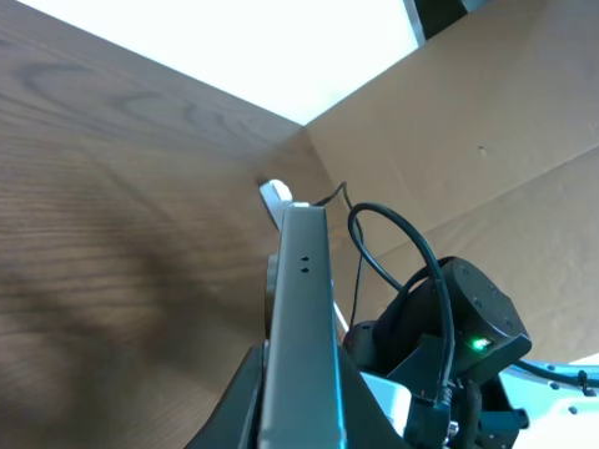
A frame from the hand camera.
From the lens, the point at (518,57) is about 917 millimetres away.
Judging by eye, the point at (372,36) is 873 millimetres from the camera.
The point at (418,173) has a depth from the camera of 1018 millimetres.
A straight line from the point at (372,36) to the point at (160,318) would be 754 millimetres long.
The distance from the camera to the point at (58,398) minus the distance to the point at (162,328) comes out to -106 millimetres.
